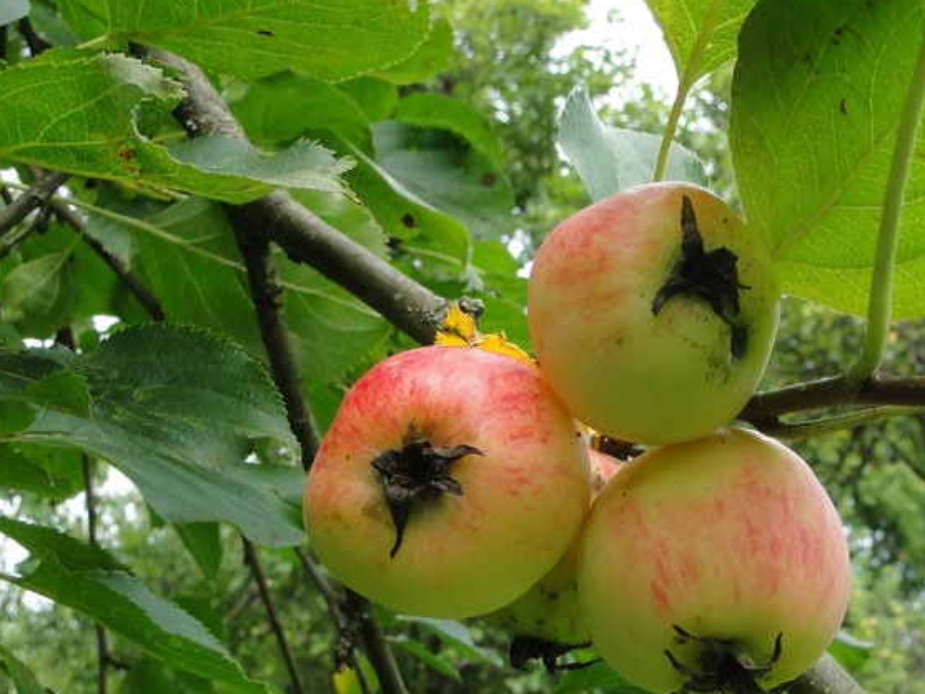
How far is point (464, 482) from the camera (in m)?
0.247
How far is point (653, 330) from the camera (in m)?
0.234
